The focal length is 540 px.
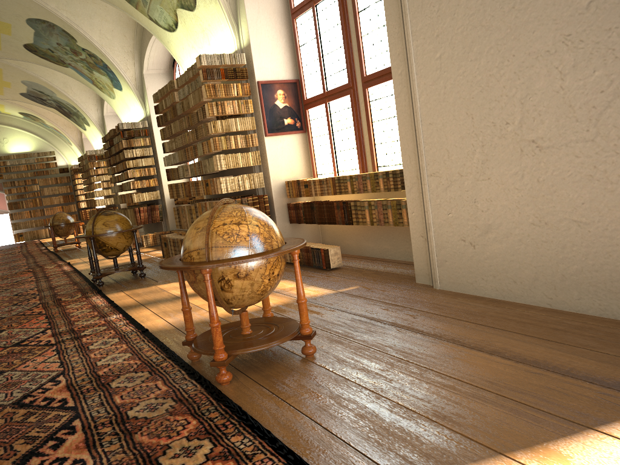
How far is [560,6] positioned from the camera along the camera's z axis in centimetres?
440

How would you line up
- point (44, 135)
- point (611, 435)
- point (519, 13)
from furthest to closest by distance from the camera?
point (44, 135), point (519, 13), point (611, 435)

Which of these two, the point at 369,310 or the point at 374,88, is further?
the point at 374,88

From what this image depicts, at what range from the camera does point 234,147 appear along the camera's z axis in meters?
9.61

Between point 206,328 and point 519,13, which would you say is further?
point 206,328

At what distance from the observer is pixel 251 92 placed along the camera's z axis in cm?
999

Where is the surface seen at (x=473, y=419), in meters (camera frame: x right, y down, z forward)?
(0.96, 1.04, 3.16)

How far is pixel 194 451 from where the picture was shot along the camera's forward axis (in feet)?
10.4

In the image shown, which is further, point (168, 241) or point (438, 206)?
point (168, 241)

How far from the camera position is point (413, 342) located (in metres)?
4.60

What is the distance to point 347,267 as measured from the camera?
27.9 feet

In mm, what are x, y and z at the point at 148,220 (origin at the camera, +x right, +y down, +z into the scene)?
(-5002, -718, 16641)

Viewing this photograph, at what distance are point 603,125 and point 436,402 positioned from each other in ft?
8.59

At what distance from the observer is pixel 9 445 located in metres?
3.63

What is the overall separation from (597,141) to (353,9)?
505 centimetres

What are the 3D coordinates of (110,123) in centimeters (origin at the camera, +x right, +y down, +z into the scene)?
(-869, -523, 2338)

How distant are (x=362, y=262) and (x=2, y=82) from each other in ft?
69.9

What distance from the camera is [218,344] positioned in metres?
4.20

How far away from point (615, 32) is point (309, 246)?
5.58 m

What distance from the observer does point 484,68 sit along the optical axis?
17.0ft

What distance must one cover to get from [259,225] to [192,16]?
795 centimetres

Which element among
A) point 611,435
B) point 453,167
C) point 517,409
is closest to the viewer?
point 611,435

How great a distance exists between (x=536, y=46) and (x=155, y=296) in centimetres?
622
